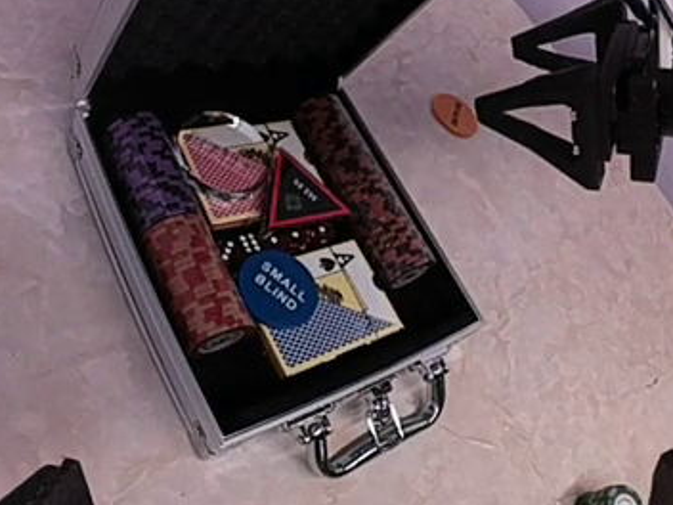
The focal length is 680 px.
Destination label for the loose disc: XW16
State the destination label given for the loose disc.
The destination label for the loose disc is XW16.
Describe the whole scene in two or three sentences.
An open silver case with a dark lining sits on a pale, mottled surface, holding stacks of poker chips, two decks of cards, dice and table markers. A loose orange disc lies outside the case near a black gripper. Part of a green round object shows at the bottom edge.
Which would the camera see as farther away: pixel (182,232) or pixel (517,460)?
pixel (517,460)
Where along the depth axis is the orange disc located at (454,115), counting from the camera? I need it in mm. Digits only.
598
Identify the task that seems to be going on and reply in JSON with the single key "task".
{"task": "packing a poker set into its case"}
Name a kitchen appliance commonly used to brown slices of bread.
A toaster
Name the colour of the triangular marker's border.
Red
